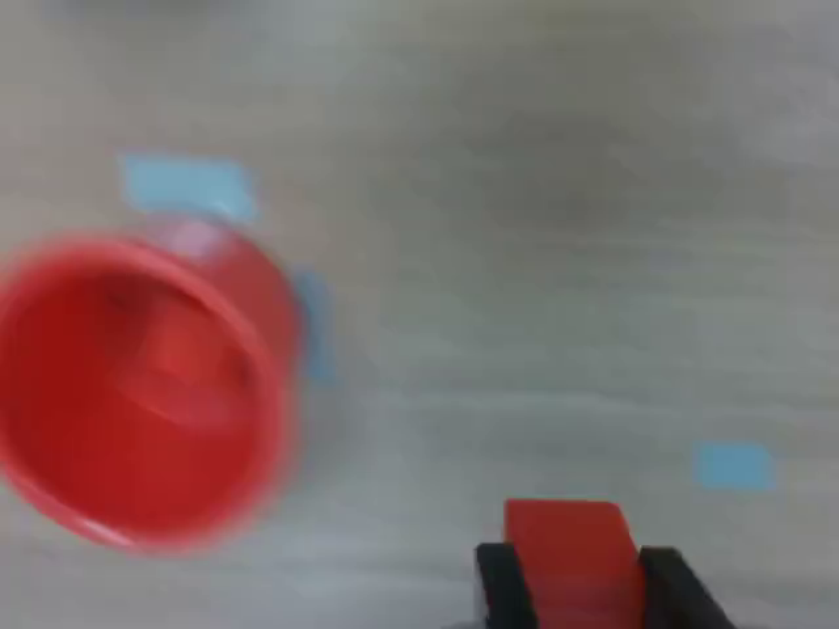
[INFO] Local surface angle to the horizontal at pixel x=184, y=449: 89 degrees
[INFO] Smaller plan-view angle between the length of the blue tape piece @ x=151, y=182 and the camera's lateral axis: 6 degrees
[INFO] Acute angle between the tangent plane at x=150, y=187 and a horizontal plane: 0 degrees
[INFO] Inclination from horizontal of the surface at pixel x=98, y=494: 89 degrees
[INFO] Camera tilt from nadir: 19 degrees
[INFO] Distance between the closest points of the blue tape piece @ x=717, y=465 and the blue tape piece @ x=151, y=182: 186 millimeters
